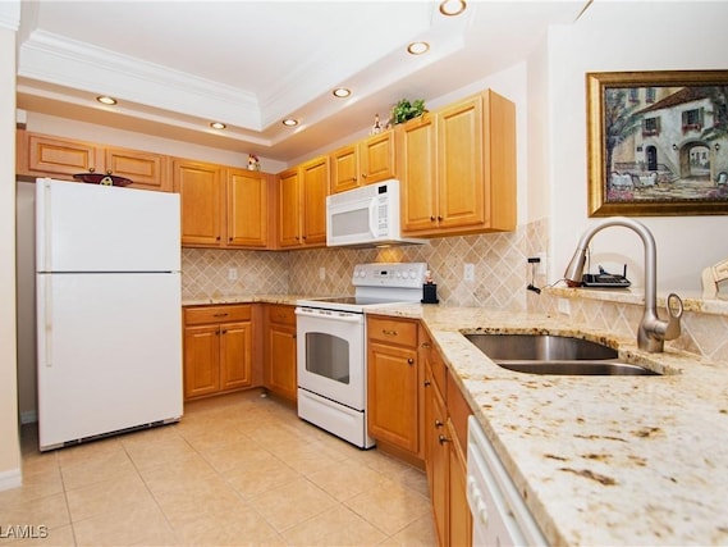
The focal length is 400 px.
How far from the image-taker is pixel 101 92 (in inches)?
110

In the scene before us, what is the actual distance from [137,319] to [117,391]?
48 cm

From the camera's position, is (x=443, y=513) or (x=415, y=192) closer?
(x=443, y=513)

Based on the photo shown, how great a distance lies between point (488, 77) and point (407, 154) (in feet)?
2.22

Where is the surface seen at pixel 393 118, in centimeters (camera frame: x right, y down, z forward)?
(20, -105, 273)

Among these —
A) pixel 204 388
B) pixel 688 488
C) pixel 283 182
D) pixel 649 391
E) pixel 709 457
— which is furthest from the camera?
pixel 283 182

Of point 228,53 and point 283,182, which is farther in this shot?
point 283,182

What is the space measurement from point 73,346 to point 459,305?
2453mm

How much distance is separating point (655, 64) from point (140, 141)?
146 inches

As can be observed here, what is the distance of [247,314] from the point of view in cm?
349

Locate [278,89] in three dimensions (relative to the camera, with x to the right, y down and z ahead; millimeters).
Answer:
(-685, -1473, 3213)

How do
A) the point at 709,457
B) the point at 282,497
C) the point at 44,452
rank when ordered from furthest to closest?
the point at 44,452 → the point at 282,497 → the point at 709,457

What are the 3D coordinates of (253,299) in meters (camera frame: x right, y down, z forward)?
(-0.96, 0.22, 3.51)

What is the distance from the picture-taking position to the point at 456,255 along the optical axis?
107 inches

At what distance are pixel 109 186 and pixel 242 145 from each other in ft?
4.56

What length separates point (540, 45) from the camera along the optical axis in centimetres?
213

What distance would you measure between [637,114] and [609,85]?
0.67ft

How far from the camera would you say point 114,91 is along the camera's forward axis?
2.84m

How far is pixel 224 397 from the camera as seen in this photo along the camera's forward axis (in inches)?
139

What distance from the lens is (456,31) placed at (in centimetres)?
213

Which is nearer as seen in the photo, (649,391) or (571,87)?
(649,391)

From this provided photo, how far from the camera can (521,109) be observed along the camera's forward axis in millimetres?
2359

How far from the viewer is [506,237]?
2439mm
